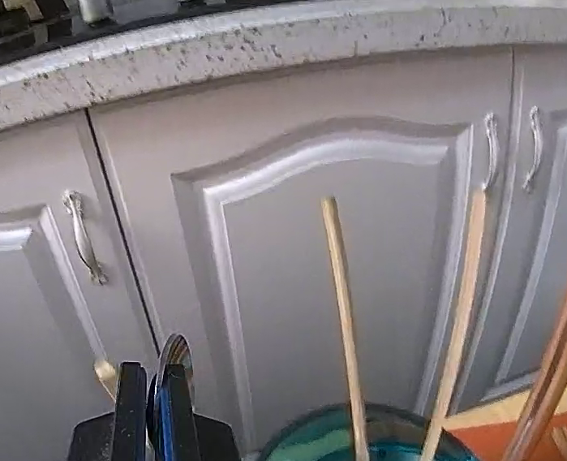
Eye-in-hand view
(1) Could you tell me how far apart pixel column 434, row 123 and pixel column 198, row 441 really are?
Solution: Measured in 3D, the distance from pixel column 434, row 123 to pixel column 198, row 441 is 18.5 inches.
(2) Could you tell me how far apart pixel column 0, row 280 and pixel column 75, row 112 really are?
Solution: Measured in 3D, the distance from pixel column 0, row 280 to pixel column 75, row 112 is 8.1 inches.
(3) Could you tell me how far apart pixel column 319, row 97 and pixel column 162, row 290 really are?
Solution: Measured in 3D, the distance from pixel column 319, row 97 to pixel column 162, row 290 is 10.1 inches.
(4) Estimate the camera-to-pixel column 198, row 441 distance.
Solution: The distance from the camera to pixel column 198, row 441 is 3.4 inches.
